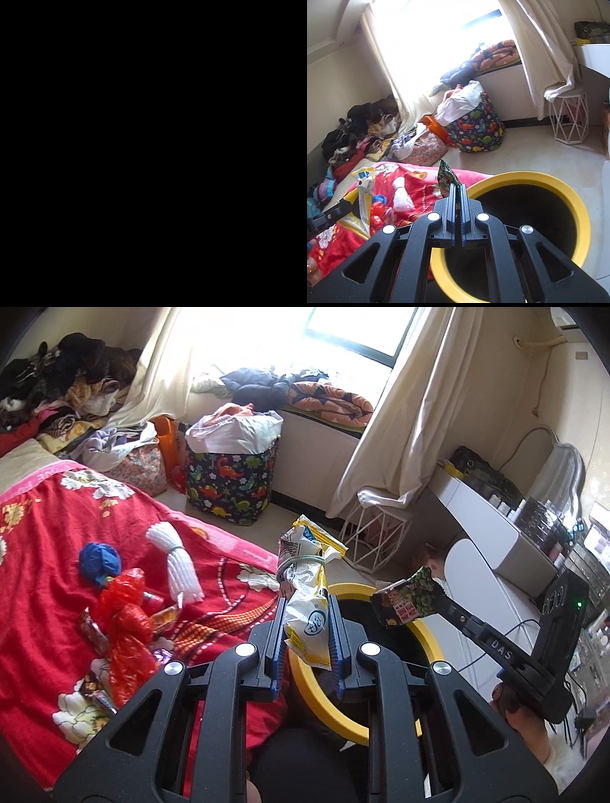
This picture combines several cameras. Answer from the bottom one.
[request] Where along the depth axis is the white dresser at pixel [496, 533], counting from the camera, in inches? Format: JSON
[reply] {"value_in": 21.4}
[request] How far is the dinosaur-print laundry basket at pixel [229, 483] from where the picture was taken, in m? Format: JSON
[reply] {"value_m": 1.119}
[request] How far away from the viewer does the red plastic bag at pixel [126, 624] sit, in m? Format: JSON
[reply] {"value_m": 0.171}
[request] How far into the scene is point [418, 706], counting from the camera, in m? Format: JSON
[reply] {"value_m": 0.061}
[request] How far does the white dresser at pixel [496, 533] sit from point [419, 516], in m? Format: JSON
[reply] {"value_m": 0.841}
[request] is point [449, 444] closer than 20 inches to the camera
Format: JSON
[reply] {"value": false}
